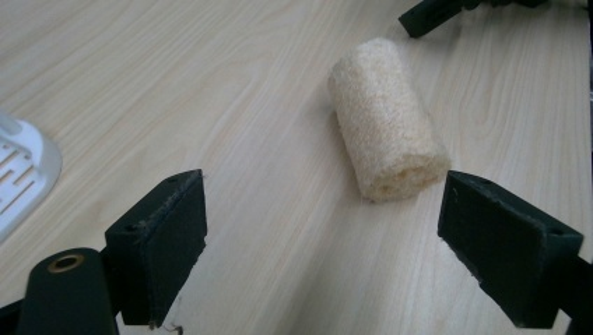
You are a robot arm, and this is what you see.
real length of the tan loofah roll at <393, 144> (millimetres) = 86
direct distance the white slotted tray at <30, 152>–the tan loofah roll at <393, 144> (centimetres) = 19.9
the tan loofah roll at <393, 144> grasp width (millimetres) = 43
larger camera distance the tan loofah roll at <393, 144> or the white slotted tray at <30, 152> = white slotted tray
